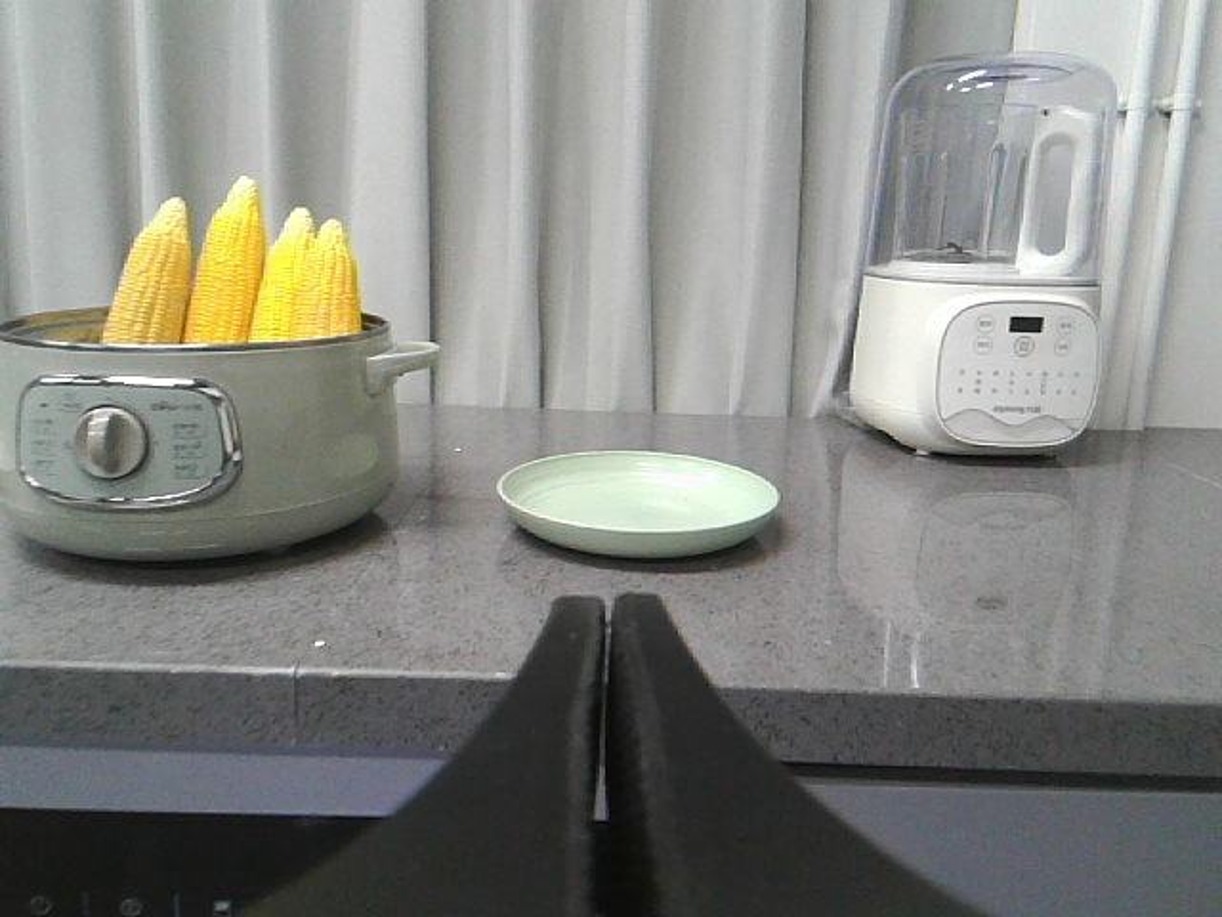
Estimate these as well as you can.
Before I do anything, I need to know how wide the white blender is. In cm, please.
21.8 cm wide.
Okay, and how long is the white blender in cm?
It's about 35.4 cm long.
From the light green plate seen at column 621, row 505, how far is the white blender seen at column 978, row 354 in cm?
Just about 37.1 cm.
